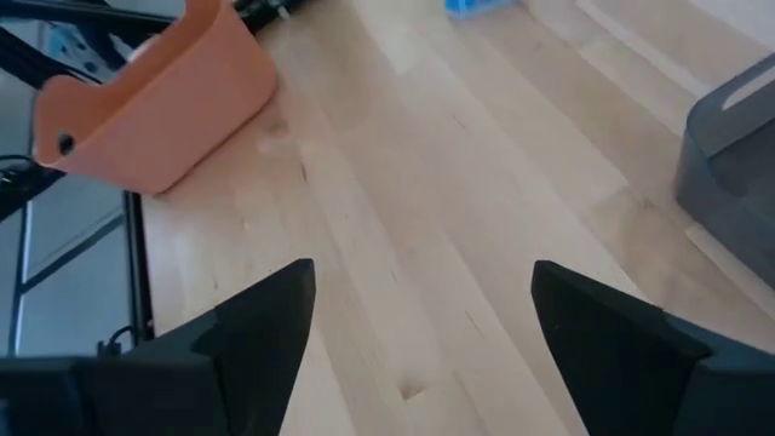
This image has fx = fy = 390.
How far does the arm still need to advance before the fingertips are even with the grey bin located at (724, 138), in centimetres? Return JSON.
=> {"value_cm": 17.5}
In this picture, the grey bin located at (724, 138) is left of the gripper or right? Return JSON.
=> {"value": "right"}
